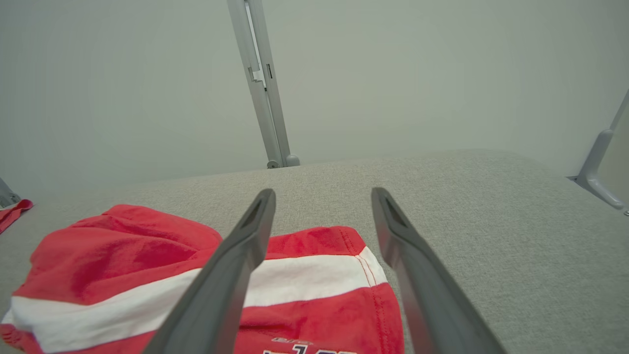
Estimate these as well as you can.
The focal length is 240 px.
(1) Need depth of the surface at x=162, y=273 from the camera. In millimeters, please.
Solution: About 172 mm
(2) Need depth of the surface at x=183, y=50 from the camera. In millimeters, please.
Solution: About 585 mm
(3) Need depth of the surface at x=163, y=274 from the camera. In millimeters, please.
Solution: About 172 mm
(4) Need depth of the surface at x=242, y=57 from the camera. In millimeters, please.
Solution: About 595 mm
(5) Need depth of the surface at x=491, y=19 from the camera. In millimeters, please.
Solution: About 545 mm
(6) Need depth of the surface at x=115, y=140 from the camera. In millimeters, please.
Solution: About 714 mm
